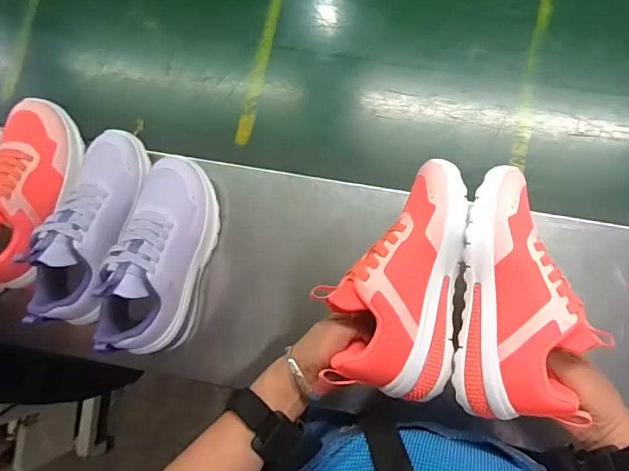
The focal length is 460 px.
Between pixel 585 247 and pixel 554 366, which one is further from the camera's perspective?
pixel 585 247

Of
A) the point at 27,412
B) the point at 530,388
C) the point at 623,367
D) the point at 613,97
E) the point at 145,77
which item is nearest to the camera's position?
the point at 530,388

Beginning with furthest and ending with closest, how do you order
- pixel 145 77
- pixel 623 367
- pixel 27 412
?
pixel 27 412
pixel 145 77
pixel 623 367

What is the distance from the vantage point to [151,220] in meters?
0.522

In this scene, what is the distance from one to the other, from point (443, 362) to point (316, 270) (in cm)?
20.7

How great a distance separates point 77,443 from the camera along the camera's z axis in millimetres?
1225

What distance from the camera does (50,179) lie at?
23.03 inches

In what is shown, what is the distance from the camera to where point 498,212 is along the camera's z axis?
1.255 feet

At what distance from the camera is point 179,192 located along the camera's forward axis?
0.536 meters

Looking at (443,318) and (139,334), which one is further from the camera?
(139,334)

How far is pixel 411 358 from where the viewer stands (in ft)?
1.265

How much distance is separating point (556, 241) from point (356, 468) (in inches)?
12.55

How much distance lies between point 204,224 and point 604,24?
548mm

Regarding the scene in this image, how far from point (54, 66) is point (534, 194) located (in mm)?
691

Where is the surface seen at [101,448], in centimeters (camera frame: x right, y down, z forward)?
(-54.0, 55.4, 129.6)

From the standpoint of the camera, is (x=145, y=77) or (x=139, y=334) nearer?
(x=139, y=334)

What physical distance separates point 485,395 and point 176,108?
50.8cm

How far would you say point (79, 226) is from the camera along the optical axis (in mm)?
522

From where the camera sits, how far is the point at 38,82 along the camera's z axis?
71.1 cm

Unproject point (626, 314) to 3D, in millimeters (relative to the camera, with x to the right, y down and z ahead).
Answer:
(349, 89, 465)

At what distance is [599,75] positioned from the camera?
0.515 m

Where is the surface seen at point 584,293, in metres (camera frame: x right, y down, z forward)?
(0.309, 0.066, 0.481)

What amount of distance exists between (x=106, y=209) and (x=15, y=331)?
427 mm
